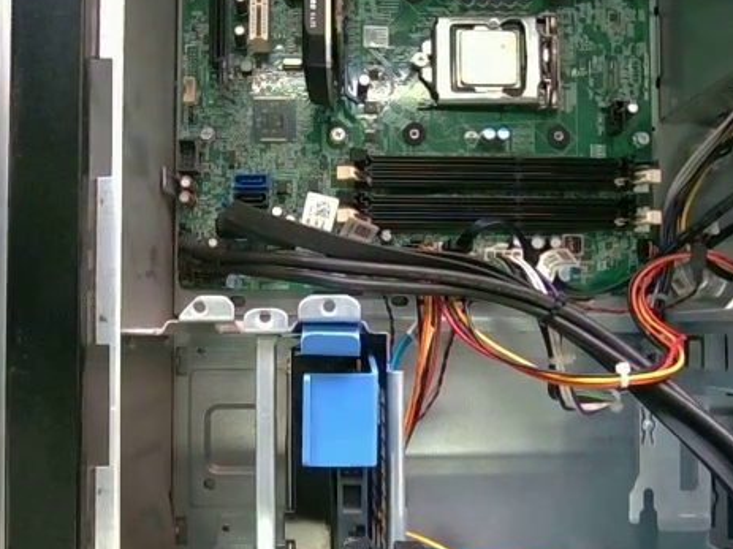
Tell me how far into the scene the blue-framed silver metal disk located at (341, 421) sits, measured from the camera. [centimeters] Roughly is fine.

The distance between the lens and the blue-framed silver metal disk located at (341, 421) is 17 centimetres.

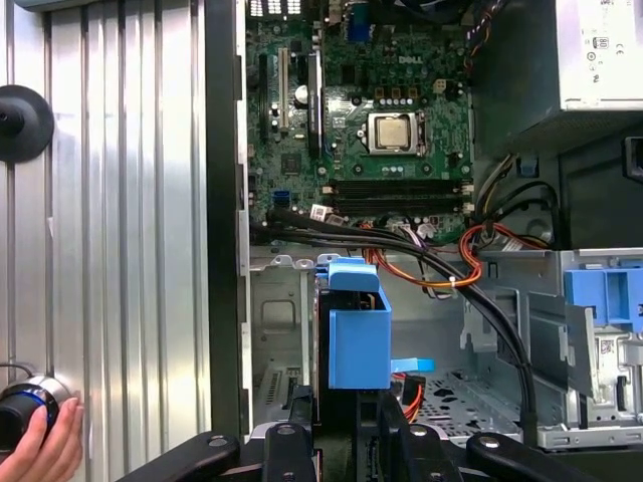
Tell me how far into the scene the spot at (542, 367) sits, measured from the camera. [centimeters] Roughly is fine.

The distance between the lens and the spot at (542, 367) is 31 centimetres.

